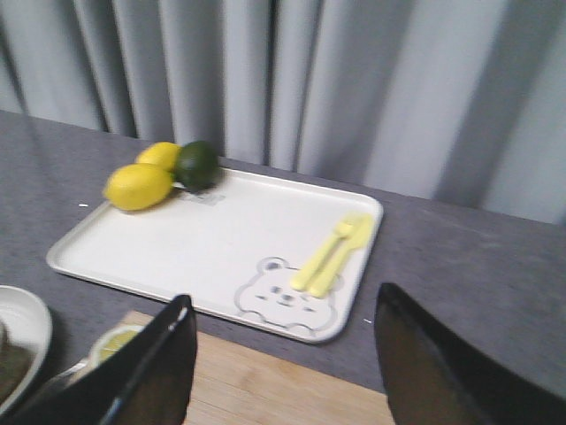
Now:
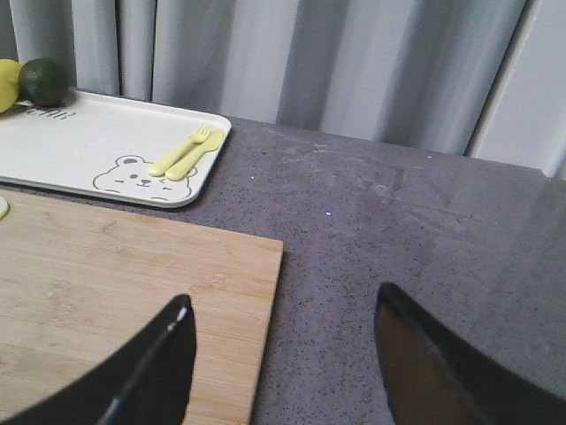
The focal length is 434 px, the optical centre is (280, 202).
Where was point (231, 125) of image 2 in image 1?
[382, 209]
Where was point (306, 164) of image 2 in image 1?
[472, 268]
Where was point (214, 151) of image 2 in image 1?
[363, 250]
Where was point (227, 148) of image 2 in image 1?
[376, 241]
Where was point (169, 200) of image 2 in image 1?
[312, 330]
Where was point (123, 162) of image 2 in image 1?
[265, 268]
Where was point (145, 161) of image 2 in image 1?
[288, 266]
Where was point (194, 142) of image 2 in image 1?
[340, 237]
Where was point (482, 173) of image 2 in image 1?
out of view
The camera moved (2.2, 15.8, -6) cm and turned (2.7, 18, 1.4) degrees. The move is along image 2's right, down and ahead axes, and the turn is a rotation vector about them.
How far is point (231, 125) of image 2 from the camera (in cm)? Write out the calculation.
Match in image 1: (382, 209)
Lens distortion: small
Without the rotation = (382, 209) rotated by (-2.7, -18, -1.4) degrees = (244, 228)
Parallax in y = 228 − 125 = 103 px
Pixels from centre = 228 − 202 = 26 px
Depth = (focal length × move down − pixels from centre × move ahead) ÷ parallax = (434 × 15.8 − 26 × (-6)) ÷ 103 = (6857.2 − (-156)) ÷ 103 = 7013.2 ÷ 103 = 68.1 cm
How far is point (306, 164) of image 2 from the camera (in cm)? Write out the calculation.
Match in image 1: (472, 268)
Lens distortion: small
Without the rotation = (472, 268) rotated by (-2.7, -18, -1.4) degrees = (327, 280)
Parallax in y = 280 − 164 = 116 px
Pixels from centre = 280 − 202 = 78 px
Depth = (focal length × move down − pixels from centre × move ahead) ÷ parallax = (434 × 15.8 − 78 × (-6)) ÷ 116 = (6857.2 − (-468)) ÷ 116 = 7325.2 ÷ 116 = 63.1 cm
